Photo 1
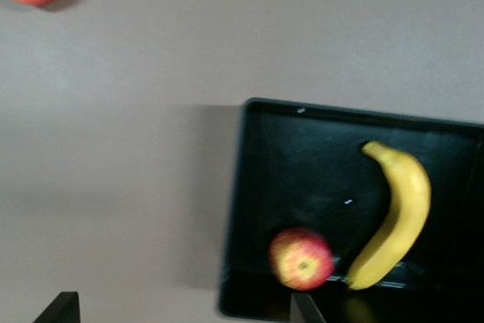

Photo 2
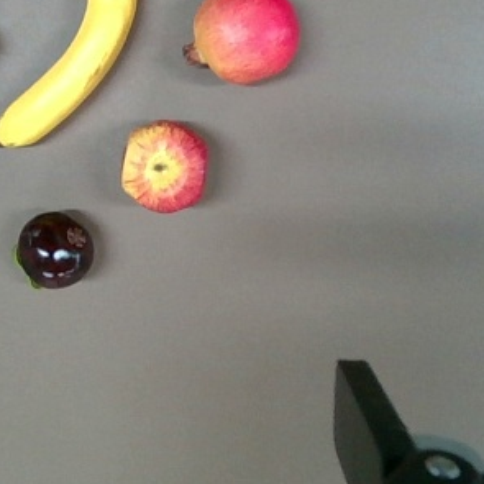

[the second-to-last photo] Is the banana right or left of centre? right
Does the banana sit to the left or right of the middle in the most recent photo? left
